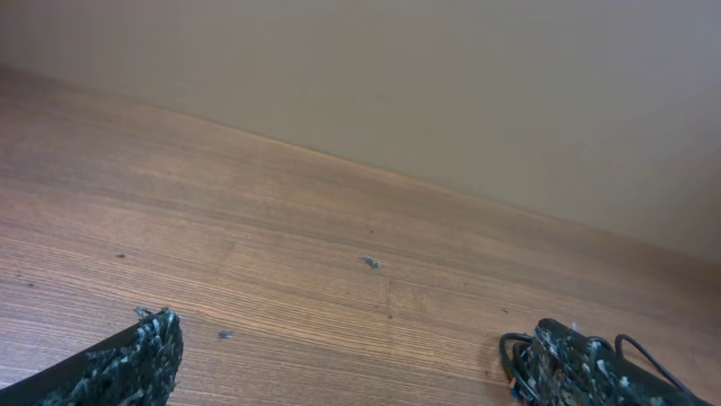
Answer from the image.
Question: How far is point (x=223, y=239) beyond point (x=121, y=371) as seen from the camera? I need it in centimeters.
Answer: 29.7

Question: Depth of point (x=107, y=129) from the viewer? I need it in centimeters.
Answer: 48.4

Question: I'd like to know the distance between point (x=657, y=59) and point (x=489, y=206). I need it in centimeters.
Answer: 32.9

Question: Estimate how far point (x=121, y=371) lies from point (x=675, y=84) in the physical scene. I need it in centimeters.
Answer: 75.9

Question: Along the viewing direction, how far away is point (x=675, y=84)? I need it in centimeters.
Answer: 56.2

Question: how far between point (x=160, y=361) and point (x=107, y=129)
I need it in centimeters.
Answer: 51.3

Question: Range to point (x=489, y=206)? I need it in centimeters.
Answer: 63.4

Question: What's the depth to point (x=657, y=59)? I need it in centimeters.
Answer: 54.5

